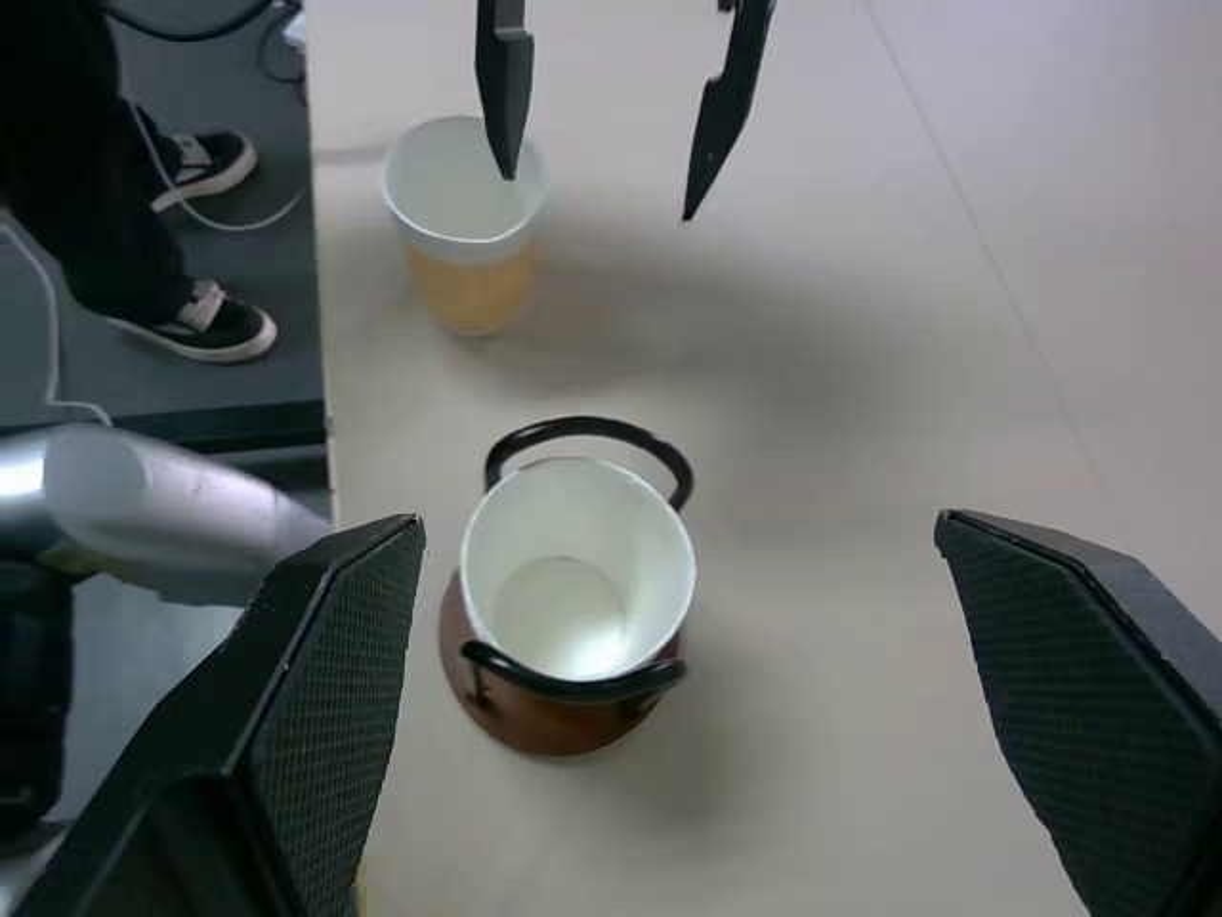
Q: Is the cup at x=468, y=220's width bigger than 11 centimetres?
A: No
Q: How long does the cup at x=468, y=220 measure from end to end, in centimetres?
A: 10.1
Q: If I'm looking through this camera, how far away is the cup at x=468, y=220, in centimetres?
A: 36.7
